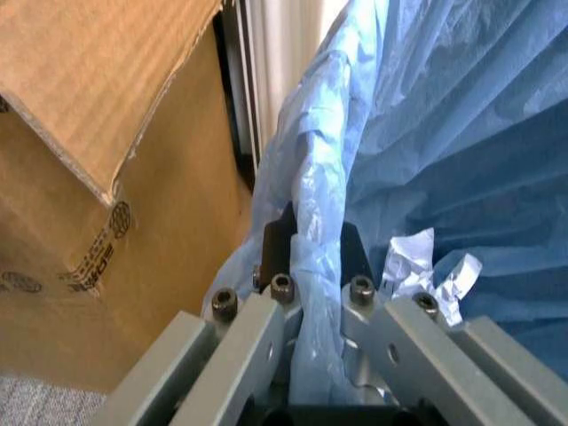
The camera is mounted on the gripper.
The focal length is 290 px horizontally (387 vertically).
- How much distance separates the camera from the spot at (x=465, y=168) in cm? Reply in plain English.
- Around 21.6 centimetres.
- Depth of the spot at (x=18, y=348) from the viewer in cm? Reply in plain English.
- 33.3 centimetres or so.
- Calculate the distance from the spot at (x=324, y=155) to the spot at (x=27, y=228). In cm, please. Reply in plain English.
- Somewhere around 19.8 centimetres.
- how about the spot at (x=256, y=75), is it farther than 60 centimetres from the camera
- No
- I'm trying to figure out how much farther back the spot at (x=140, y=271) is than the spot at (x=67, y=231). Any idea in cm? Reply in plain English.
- Approximately 8.6 centimetres.
